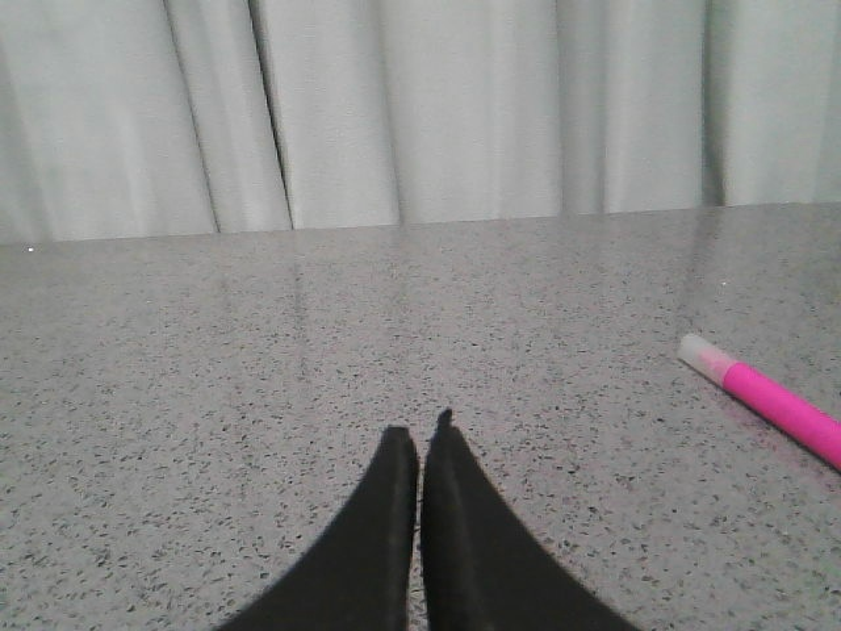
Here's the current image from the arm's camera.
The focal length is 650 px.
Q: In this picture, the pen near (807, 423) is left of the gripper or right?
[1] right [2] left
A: 1
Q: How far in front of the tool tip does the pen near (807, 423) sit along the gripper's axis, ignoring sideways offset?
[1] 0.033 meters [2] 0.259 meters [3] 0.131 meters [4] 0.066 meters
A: 3
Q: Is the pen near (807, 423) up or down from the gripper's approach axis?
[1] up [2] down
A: 2
